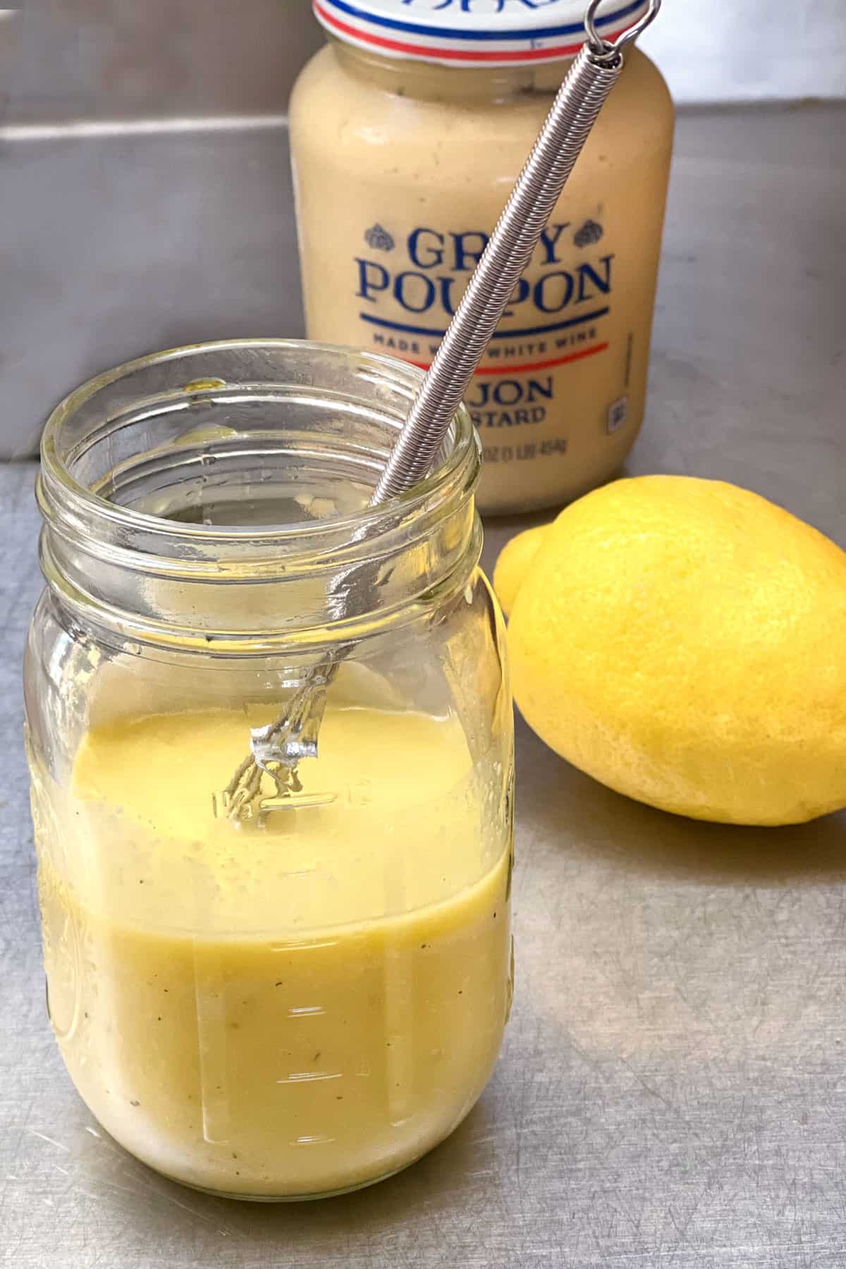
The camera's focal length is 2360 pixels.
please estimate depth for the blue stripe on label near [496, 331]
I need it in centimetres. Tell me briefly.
Approximately 55.6 centimetres.
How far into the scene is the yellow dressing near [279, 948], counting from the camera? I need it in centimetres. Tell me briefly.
About 38.3 centimetres from the camera.
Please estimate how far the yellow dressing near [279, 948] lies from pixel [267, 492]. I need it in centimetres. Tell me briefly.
Estimated: 8.9 centimetres.
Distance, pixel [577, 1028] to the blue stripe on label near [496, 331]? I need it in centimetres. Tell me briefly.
About 17.6 centimetres.
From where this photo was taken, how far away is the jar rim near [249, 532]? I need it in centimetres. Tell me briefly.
36.4 centimetres or so.
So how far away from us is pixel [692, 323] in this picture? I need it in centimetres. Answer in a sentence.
It's about 71.1 centimetres away.
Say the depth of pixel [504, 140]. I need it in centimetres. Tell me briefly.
About 53.7 centimetres.
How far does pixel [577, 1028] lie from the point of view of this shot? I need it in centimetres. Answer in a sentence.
Its depth is about 46.2 centimetres.
